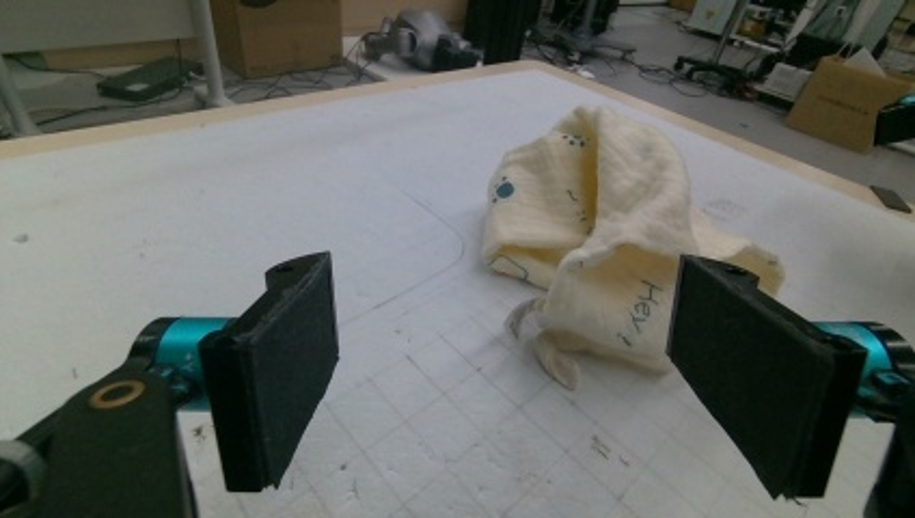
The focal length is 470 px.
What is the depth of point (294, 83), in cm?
214.2
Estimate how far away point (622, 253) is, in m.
0.19
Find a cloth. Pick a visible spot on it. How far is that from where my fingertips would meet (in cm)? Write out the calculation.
Where the fingertips would meet: at (500, 285), depth ≈ 11.2 cm
Cloth: at (566, 210), depth ≈ 25.6 cm
Ahead = object depth − fingertip depth = 25.6 − 11.2 = 14.4 cm
Right of the fingertips ≈ 5.0 cm
Down from the fingertips ≈ -3.2 cm
Distance = √(ahead² + right² + down²) = √(14.4² + 5.0² + (-3.2)²) = 15.6 cm
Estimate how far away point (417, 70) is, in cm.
238.0
